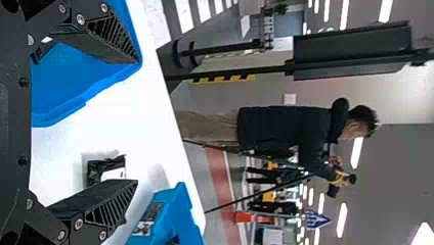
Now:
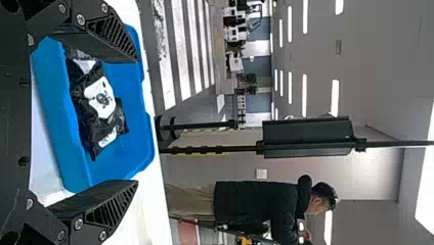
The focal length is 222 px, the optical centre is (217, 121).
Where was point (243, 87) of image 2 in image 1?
[270, 6]
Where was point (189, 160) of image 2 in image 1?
[212, 87]
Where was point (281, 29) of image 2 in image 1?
out of view
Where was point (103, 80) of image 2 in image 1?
out of view
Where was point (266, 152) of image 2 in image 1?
[297, 73]
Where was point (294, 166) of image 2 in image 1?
[329, 89]
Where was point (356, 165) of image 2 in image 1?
[405, 86]
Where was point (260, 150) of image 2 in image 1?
[290, 70]
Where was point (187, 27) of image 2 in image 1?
out of view
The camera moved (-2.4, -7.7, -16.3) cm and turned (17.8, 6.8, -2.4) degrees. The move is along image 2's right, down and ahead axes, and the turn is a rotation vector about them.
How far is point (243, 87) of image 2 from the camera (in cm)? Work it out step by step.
Same point in image 1: (270, 6)
Lens distortion: small
Corrected for the turn = (270, 6) rotated by (-17.8, -6.8, 2.4) degrees = (242, 86)
Disparity in x = 242 - 243 = -1 px, too small to triangulate
Depth by eye ≈ 775.0 cm
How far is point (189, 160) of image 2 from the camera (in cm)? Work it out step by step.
Same point in image 1: (212, 87)
Lens distortion: small
Corrected for the turn = (212, 87) rotated by (-17.8, -6.8, 2.4) degrees = (185, 156)
Disparity in x = 185 - 189 = -4 px, too small to triangulate
Depth by eye ≈ 279.0 cm
